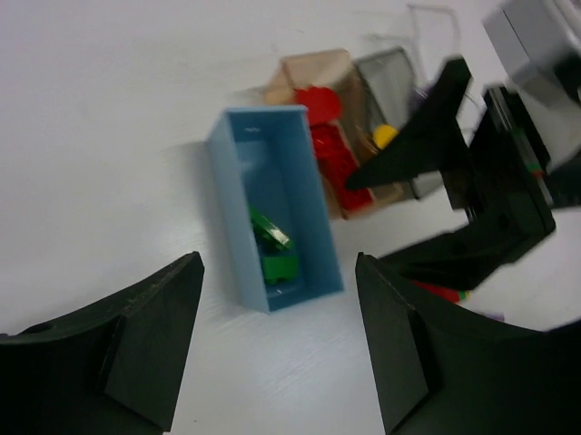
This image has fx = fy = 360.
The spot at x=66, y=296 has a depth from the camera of 0.28m.
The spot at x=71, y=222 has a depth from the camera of 0.29m.
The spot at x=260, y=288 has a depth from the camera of 0.28m.
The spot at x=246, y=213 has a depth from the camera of 0.28m.
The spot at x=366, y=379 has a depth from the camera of 0.38m.
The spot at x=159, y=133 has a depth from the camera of 0.33m.
